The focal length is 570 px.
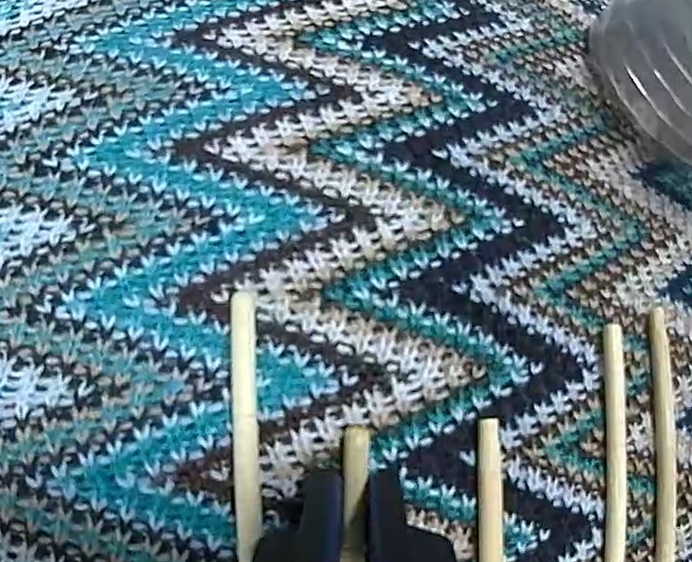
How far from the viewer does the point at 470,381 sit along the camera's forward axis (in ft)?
0.442

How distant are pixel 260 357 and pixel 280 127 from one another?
61 mm

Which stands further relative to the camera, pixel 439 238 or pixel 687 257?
pixel 687 257

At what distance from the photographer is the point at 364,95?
0.155 meters

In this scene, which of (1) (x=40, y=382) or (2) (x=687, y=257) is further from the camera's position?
(2) (x=687, y=257)

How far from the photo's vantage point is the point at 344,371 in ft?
0.421

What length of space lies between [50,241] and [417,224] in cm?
9.2

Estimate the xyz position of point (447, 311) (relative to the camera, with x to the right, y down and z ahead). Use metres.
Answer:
(0.025, 0.008, 0.139)

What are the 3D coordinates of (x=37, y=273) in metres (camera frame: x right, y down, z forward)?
(-0.072, -0.003, 0.118)

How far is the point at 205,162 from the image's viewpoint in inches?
5.39

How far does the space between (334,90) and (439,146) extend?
0.110 ft

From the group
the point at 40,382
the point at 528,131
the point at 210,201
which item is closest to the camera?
the point at 40,382

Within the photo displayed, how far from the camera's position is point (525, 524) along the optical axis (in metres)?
0.126

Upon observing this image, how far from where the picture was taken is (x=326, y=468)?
0.384 feet

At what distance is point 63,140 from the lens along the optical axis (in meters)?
0.130

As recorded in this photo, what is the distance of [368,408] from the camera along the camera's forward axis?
12.7 centimetres

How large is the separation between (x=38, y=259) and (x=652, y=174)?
0.193 meters

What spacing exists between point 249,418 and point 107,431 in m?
0.032

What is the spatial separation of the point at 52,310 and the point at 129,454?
0.122 feet

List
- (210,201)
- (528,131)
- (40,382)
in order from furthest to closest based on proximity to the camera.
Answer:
(528,131) → (210,201) → (40,382)

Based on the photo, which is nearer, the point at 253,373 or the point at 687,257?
the point at 253,373

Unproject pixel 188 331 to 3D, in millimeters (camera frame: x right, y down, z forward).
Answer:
(-35, 11, 123)

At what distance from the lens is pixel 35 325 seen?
0.115 m
